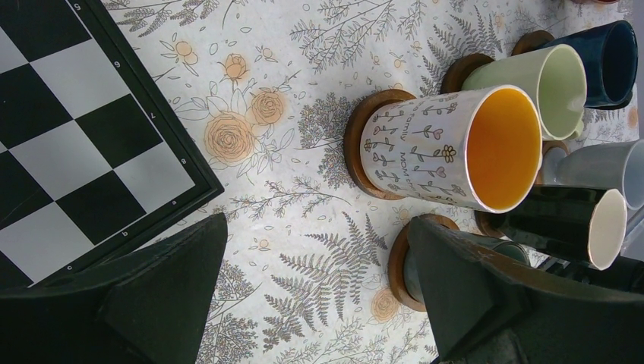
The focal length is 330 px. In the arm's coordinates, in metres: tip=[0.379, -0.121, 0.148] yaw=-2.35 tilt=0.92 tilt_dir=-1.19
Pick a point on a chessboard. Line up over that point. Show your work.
Chessboard: pixel (69, 152)
Going straight down, the gripper lands at: (242, 199)
Gap right in the picture ≈ -0.111 m
Gap up in the picture ≈ 0.035 m
Picture right, in the arm's axes = (cos(yaw), sin(yaw)) = (cos(-2.35), sin(-2.35)) = (-0.703, -0.711)
Picture up, in the arm's axes = (-sin(yaw), cos(yaw)) = (0.711, -0.703)
Move = gap right × picture right + gap up × picture up = -0.111 × (-0.703, -0.711) + 0.035 × (0.711, -0.703) = (0.103, 0.054) m
Target = tip + move = (0.379, -0.121) + (0.103, 0.054) = (0.482, -0.067) m
Distance to move = √(0.103² + 0.054²) = 0.116 m
Lined up already (within 0.02 m)? 0.116 ≥ 0.02, so no
